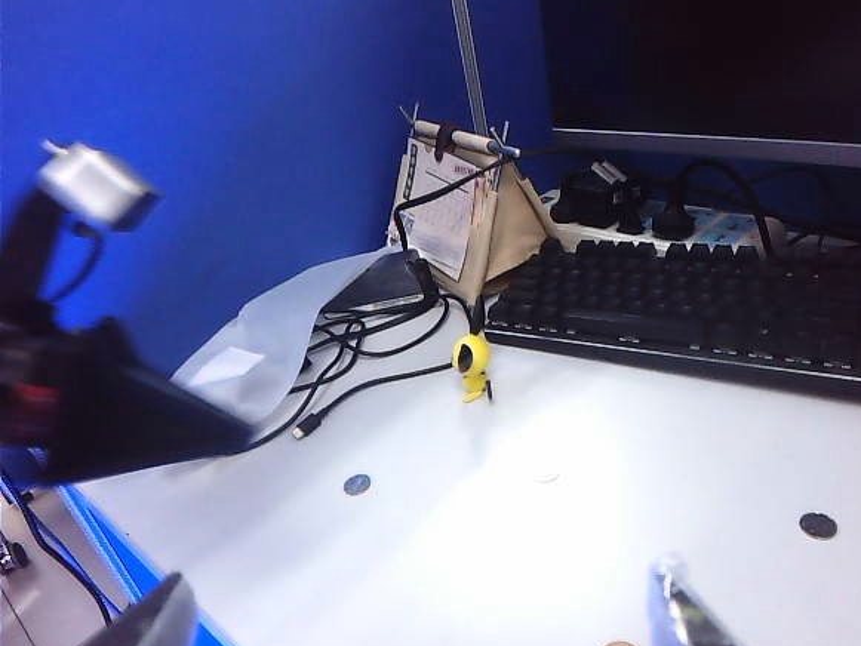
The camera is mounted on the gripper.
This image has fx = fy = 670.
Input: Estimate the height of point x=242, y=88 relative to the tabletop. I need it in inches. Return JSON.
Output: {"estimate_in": 8.9}
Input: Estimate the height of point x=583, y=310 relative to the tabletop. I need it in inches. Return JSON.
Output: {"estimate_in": 1.4}
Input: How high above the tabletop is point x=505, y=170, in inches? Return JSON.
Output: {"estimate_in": 4.9}
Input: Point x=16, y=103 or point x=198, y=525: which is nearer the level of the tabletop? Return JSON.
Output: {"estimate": "point x=198, y=525"}
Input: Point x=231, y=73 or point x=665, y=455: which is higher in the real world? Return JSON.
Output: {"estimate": "point x=231, y=73"}
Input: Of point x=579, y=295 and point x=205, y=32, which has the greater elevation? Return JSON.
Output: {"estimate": "point x=205, y=32"}
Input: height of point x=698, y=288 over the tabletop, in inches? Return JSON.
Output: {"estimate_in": 1.6}
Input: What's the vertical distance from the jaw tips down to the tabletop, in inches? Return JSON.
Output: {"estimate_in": 9.4}
